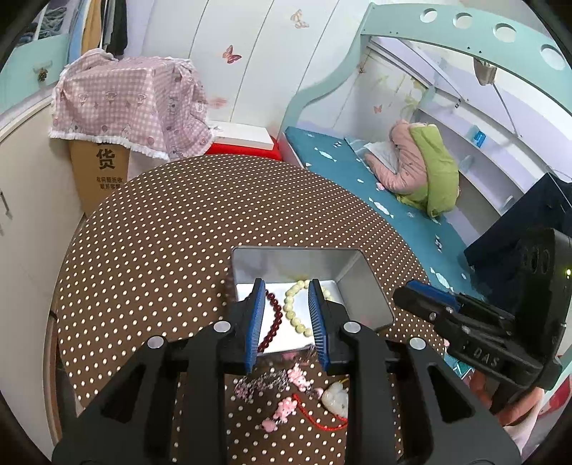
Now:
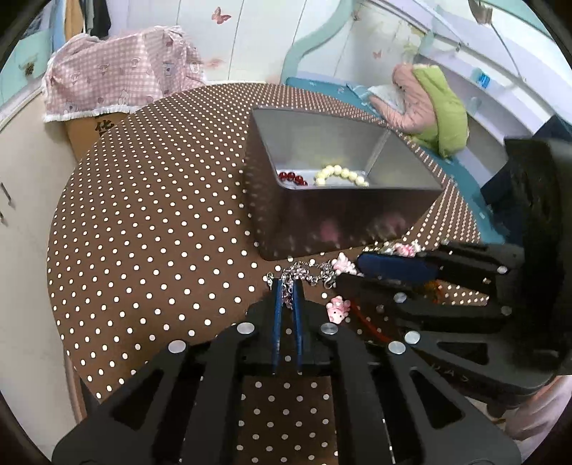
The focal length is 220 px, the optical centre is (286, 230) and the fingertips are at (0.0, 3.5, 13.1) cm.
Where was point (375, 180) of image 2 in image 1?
[343, 291]
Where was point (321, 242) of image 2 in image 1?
[281, 362]
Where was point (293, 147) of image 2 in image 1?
[267, 266]
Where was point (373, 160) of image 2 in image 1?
[343, 272]
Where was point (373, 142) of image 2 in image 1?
[343, 262]
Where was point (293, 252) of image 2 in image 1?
[257, 365]
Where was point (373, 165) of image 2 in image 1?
[343, 276]
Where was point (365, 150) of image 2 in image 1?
[336, 264]
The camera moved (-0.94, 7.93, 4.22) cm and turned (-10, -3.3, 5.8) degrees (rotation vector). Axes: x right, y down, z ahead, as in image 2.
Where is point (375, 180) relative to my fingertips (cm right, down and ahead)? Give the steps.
In image 1: (343, 291)
Lens distortion: too large to triangulate
Estimated depth: about 23.1 cm
Right of the camera: about 10.1 cm
Down from the camera: about -5.7 cm
Offset = (right, down, depth) - fingertips = (10.1, -5.7, 23.1) - (0.0, 3.5, 13.1) = (10.1, -9.2, 10.0) cm
Would closing now pinch that exact spot? no
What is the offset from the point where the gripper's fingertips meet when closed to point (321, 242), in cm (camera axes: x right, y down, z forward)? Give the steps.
In image 1: (281, 362)
Lens distortion: too large to triangulate
Estimated depth: about 15.0 cm
Right of the camera = (x - centre x) * depth / focal length = (321 - 286) * 15.0 / 220 = 2.4 cm
Down from the camera = (y - centre y) * depth / focal length = (242 - 230) * 15.0 / 220 = 0.8 cm
Offset = (right, down, depth) - fingertips = (2.4, 0.8, 15.0) - (0.0, 3.5, 13.1) = (2.4, -2.7, 1.9) cm
Would closing now pinch that exact spot? no
